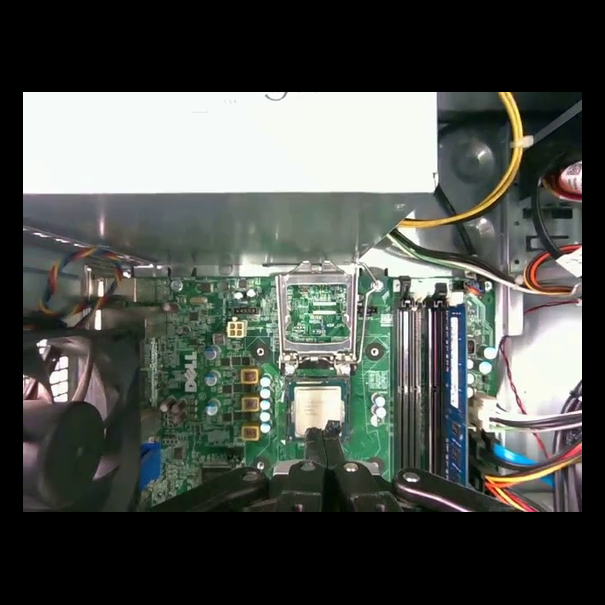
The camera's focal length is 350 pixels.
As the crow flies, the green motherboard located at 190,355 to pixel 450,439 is 6.8 inches.
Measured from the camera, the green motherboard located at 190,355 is 9.0 inches away.
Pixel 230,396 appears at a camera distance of 9.0 inches.
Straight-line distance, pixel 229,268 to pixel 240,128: 6.0 inches.
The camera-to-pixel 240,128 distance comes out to 3.4 inches.
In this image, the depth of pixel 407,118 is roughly 3.4 inches.
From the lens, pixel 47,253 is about 5.9 inches away.
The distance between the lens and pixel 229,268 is 9.2 inches.
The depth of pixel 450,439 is 8.4 inches.
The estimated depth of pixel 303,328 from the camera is 9.0 inches.
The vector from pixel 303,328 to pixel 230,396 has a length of 2.6 inches.
